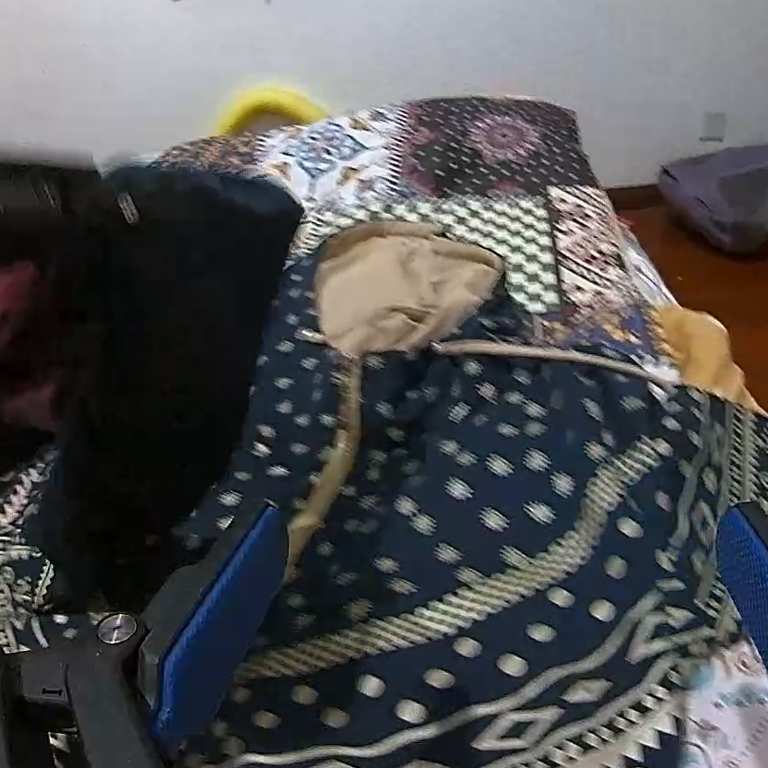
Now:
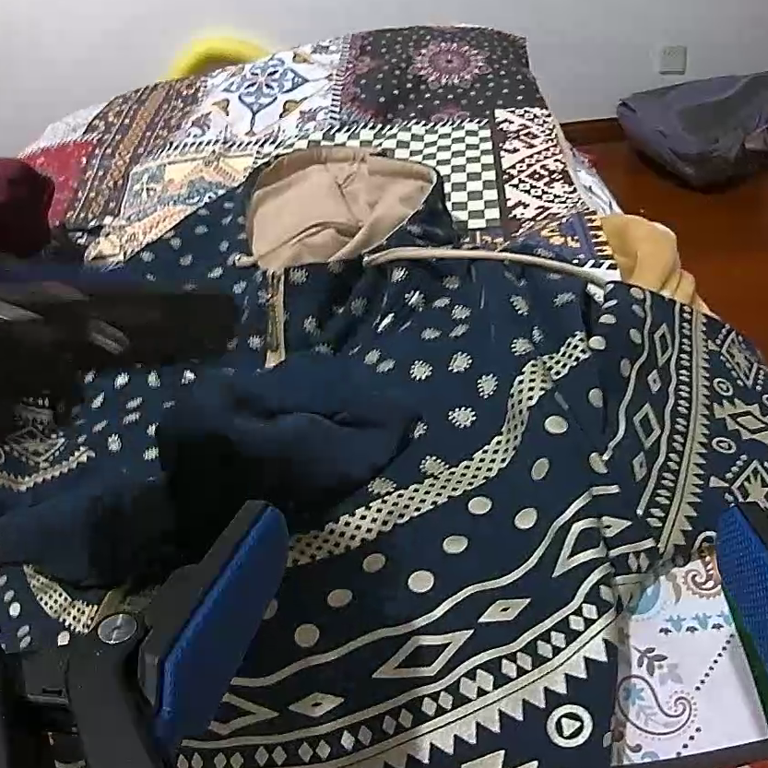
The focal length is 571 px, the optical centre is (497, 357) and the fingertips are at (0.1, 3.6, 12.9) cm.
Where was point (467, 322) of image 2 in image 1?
[542, 420]
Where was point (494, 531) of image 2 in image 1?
[575, 621]
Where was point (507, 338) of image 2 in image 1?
[580, 440]
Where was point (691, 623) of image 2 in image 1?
[739, 698]
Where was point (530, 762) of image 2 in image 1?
out of view
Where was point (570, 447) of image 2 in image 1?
[640, 546]
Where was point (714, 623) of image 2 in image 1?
[758, 698]
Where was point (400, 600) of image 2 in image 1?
[493, 681]
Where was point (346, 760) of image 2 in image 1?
out of view
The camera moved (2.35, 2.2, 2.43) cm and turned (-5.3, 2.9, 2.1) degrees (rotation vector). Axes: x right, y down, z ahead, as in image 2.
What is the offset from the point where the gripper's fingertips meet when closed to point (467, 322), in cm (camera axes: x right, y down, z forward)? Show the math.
Same point in image 1: (542, 420)
Lens distortion: small
Without the rotation = (542, 420) rotated by (5.3, -2.9, -2.1) degrees = (514, 366)
Disparity in x = 514 - 467 = 47 px
Pixels from centre = 514 - 497 = 17 px
Depth = (focal length * move right - pixels from centre * move ahead) / disparity = (571 * 2.35 - 17 * 2.43) / 47 = (1341.85 - 41.31) / 47 = 1300.54 / 47 = 27.7 cm
Right of the camera = (x - centre x) * depth / focal length = (467 - 497) * 27.7 / 571 = -1.5 cm
Down from the camera = (y - centre y) * depth / focal length = (322 - 357) * 27.7 / 571 = -1.7 cm
Offset = (right, down, depth) - fingertips = (-1.5, -1.7, 27.7) - (0.1, 3.6, 12.9) = (-1.6, -5.3, 14.8) cm
Would closing now pinch that exact spot? no
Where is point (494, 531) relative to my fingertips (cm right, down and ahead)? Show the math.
Same point in image 1: (575, 621)
Lens distortion: too large to triangulate
Estimated depth ~ 18.3 cm
Right of the camera = (x - centre x) * depth / focal length = (494 - 497) * 18.3 / 571 = -0.1 cm
Down from the camera = (y - centre y) * depth / focal length = (531 - 357) * 18.3 / 571 = 5.6 cm
Offset = (right, down, depth) - fingertips = (-0.1, 5.6, 18.3) - (0.1, 3.6, 12.9) = (-0.2, 2.0, 5.4) cm
Would closing now pinch that exact spot? no
